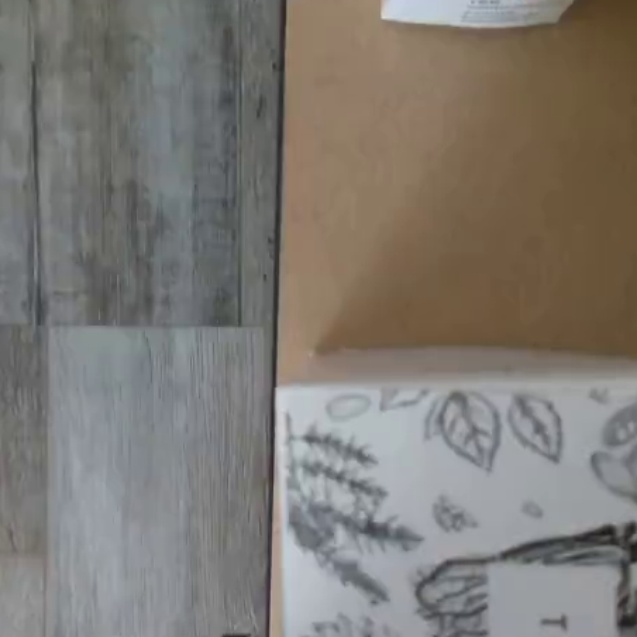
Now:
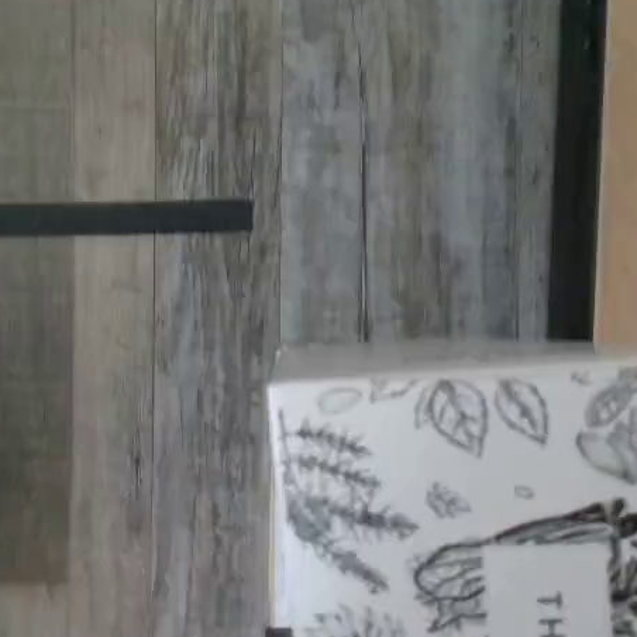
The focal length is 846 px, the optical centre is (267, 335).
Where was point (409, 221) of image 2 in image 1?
[95, 165]
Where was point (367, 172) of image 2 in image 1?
[38, 99]
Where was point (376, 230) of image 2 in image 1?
[52, 176]
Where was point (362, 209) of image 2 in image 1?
[33, 147]
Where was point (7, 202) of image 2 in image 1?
out of view
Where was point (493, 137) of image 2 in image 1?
[205, 53]
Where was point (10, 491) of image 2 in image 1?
out of view
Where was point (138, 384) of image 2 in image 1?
out of view
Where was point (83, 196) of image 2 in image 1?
out of view
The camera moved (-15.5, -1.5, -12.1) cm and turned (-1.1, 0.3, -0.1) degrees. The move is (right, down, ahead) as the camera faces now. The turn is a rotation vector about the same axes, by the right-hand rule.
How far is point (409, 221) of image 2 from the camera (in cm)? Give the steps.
Match in image 1: (95, 165)
Lens distortion: small
Without the rotation = (95, 165) rotated by (1.1, -0.3, 0.1) degrees = (90, 148)
Parallax in x = 90 - 409 = -319 px
Pixels from centre = 90 - 267 = -177 px
Depth = (focal length · move right - pixels from centre · move ahead) / parallax = (846 · (-15.5) - (-177) · (-12.1)) / (-319) = (-13113 - 2141.7) / (-319) = -15254.7 / (-319) = 47.8 cm
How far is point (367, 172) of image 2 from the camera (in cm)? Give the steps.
Match in image 1: (38, 99)
Lens distortion: small
Without the rotation = (38, 99) rotated by (1.1, -0.3, 0.1) degrees = (32, 81)
Parallax in x = 32 - 367 = -335 px
Pixels from centre = 32 - 267 = -235 px
Depth = (focal length · move right - pixels from centre · move ahead) / parallax = (846 · (-15.5) - (-235) · (-12.1)) / (-335) = (-13113 - 2843.5) / (-335) = -15956.5 / (-335) = 47.6 cm
